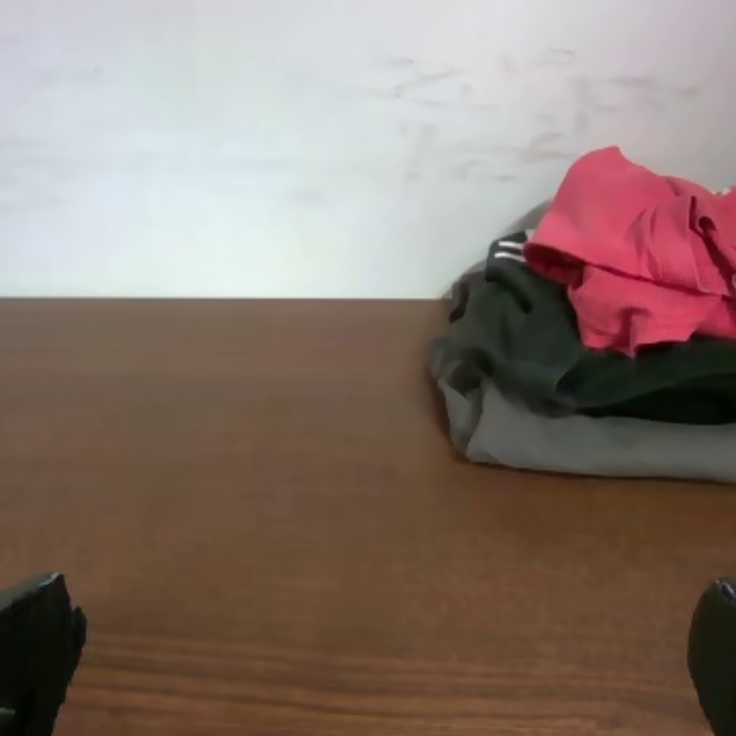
**In this picture, the red T-shirt at (698, 258) is left of the gripper or right?**
Right for the red T-shirt at (698, 258).

**In this picture, the grey garment at (655, 442) is left of the gripper or right?**
Right for the grey garment at (655, 442).

**In this picture, the black shirt at (595, 358) is left of the gripper or right?**
Right for the black shirt at (595, 358).

**Let me know the depth of the grey garment at (655, 442).**
About 38.1 centimetres.

**How much distance separates the camera from the red T-shirt at (698, 258)?**
Approximately 39.6 centimetres.

**Can you tell how far the black shirt at (595, 358) is from the camera?**
39.0 centimetres or so.

